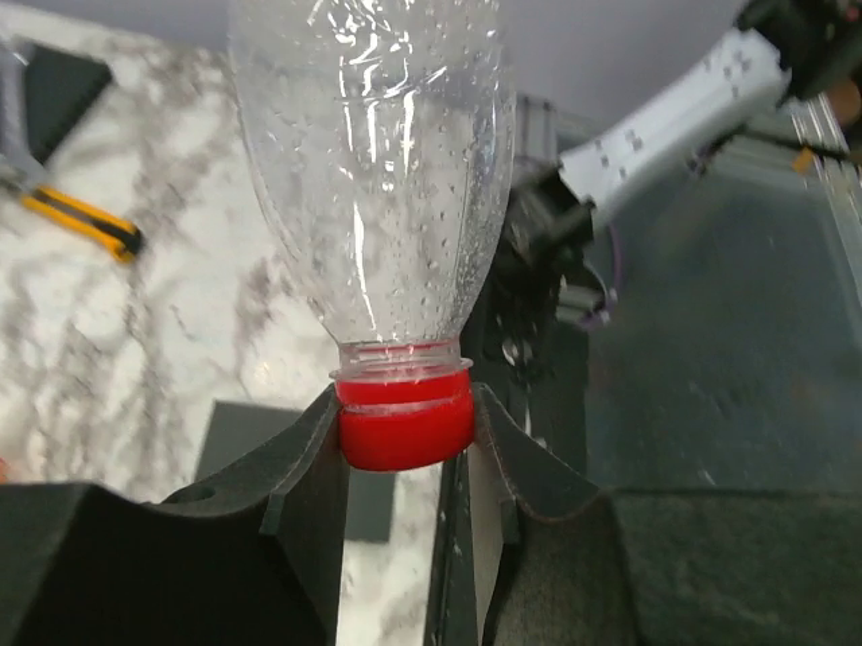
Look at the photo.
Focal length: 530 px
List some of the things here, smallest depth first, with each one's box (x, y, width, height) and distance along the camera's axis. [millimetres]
dark gray square: [197, 401, 198, 143], 433 mm
yellow utility knife: [20, 186, 124, 76], 503 mm

